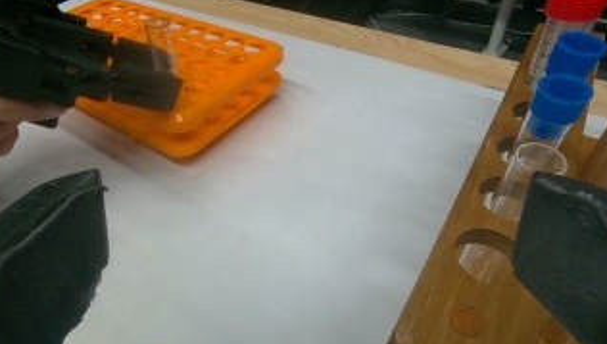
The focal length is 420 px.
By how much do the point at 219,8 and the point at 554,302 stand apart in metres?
0.568

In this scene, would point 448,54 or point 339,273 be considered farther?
point 448,54

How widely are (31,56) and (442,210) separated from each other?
24.7 centimetres

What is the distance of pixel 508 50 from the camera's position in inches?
65.68

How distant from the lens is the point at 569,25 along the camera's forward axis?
19.0 centimetres

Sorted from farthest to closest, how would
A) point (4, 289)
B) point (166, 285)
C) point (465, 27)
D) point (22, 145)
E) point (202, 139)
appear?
point (465, 27)
point (22, 145)
point (202, 139)
point (166, 285)
point (4, 289)

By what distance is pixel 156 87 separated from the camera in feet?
0.802

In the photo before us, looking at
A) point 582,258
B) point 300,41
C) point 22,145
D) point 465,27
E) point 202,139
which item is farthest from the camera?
point 465,27

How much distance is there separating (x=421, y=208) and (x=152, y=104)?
18.1 cm

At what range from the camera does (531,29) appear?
176.3 centimetres

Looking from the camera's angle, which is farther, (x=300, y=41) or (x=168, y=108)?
(x=300, y=41)

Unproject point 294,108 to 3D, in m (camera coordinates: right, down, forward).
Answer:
(-0.008, -0.054, 0.352)

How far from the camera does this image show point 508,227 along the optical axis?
15.1 centimetres

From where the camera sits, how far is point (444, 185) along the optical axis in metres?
0.286

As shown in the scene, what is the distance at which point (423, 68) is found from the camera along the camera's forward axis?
1.435 ft

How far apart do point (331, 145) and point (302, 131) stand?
0.092ft

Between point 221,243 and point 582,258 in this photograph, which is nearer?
point 582,258

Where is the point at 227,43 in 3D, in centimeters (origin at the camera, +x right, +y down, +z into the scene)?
(-6.6, -11.2, 35.7)

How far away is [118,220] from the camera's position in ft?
0.865

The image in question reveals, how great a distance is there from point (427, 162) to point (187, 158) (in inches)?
6.85

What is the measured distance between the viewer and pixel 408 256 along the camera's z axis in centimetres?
24.5

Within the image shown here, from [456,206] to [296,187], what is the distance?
0.461 feet

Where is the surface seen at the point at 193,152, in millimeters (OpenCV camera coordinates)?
(-78, -14, 290)
